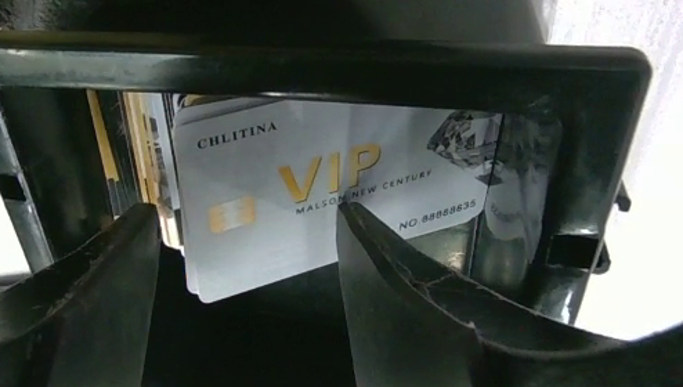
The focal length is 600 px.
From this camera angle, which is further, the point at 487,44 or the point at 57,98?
the point at 57,98

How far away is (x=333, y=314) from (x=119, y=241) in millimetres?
142

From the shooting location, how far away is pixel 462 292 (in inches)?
3.66

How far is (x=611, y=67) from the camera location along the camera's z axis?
91 millimetres

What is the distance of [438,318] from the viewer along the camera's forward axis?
3.13 inches

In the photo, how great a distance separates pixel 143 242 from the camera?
0.119 metres

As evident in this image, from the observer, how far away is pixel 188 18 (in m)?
0.127

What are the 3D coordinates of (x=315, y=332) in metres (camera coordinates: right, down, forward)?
(-0.011, 0.055, 0.243)

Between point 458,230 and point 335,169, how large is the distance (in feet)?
0.149

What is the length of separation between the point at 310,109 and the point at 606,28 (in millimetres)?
87

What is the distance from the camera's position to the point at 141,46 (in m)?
0.098

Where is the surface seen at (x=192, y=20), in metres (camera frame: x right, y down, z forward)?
(-0.033, -0.038, 0.126)

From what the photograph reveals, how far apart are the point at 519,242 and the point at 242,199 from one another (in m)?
0.059

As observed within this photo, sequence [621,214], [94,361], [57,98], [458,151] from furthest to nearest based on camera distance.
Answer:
1. [621,214]
2. [458,151]
3. [57,98]
4. [94,361]

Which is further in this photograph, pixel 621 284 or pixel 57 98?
pixel 621 284

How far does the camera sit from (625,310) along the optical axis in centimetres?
22.2

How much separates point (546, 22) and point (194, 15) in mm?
94

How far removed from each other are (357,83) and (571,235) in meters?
0.045

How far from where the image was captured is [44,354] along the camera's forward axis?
6.5 cm

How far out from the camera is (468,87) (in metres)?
0.095

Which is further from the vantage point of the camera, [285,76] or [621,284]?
[621,284]

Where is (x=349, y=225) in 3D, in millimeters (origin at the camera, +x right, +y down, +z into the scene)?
(1, 7, 128)

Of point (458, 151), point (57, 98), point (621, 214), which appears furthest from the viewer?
point (621, 214)
